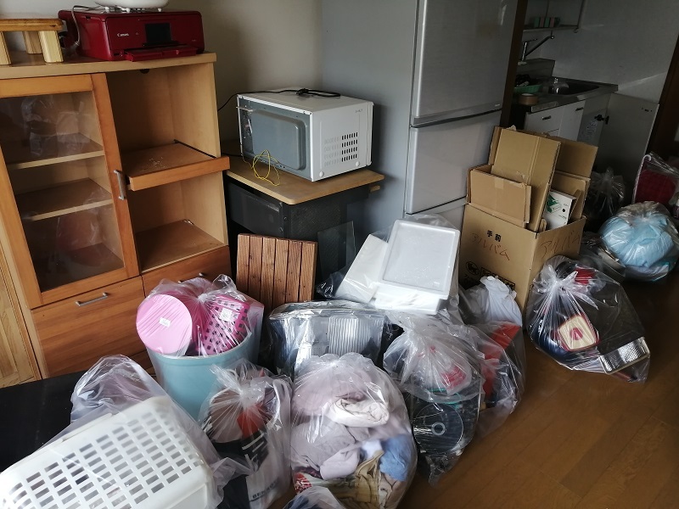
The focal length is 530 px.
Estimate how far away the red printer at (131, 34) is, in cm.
199.3
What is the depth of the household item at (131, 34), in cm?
199.3
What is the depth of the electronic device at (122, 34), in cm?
199.3
